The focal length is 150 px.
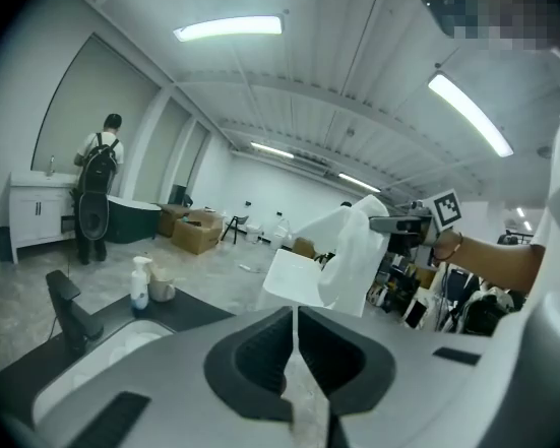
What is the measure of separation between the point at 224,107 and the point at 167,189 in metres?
2.158

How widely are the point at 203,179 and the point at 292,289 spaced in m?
3.958

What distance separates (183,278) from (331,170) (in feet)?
13.616

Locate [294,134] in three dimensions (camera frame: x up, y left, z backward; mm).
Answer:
(2038, -296, -3213)

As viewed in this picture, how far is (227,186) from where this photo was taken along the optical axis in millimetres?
4700

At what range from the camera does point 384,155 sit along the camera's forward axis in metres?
2.530

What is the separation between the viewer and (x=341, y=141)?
2.759m

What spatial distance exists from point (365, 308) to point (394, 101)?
3.405m

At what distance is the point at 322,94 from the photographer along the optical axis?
5.405 ft

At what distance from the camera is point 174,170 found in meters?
2.959

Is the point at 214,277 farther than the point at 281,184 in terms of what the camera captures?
No

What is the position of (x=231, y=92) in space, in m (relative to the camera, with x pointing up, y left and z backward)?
(2.374, 0.921, -2.273)

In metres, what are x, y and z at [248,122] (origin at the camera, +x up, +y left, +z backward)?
(2.410, 0.776, -3.277)

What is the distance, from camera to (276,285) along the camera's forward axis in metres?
1.269

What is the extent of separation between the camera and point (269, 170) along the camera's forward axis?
4.537 metres

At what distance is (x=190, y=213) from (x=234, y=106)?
7.689 feet

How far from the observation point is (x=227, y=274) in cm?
221.4

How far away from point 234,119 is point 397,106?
3384 mm

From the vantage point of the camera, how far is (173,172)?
2953mm

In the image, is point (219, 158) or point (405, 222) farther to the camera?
point (219, 158)

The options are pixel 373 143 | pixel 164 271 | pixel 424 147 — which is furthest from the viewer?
pixel 373 143

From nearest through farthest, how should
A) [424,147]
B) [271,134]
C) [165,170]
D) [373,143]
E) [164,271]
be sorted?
[164,271]
[424,147]
[373,143]
[165,170]
[271,134]

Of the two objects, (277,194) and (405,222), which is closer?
(405,222)
